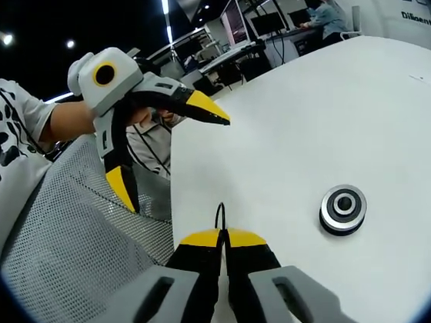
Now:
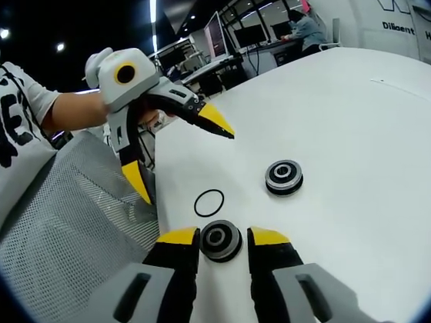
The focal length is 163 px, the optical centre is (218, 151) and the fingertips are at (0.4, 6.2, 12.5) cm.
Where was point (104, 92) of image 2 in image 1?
[86, 97]
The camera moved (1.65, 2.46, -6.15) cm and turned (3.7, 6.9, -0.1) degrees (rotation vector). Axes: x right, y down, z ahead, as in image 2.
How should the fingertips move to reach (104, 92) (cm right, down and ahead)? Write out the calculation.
Same point in image 1: (86, 97)
Lens distortion: large, but it has little effect on this depth
With the camera's turn undone = (86, 97) rotated by (-3.7, -6.9, 0.1) degrees = (53, 103)
Parallax in x = 53 - 104 = -51 px
Pixels from centre = 53 - 218 = -165 px
Depth = (focal length × move right - pixels from centre × move ahead) / parallax = (163 × 1.65 - (-165) × (-6.15)) / (-51) = (268.95 - 1014.75) / (-51) = -745.8 / (-51) = 14.6 cm
Right of the camera ≈ -13.3 cm
Down from the camera ≈ -6.9 cm
From the fingertips = (right, down, depth) - fingertips = (-13.3, -6.9, 14.6) - (0.4, 6.2, 12.5) = (-13.7, -13.1, 2.1) cm
Between the fingers? no
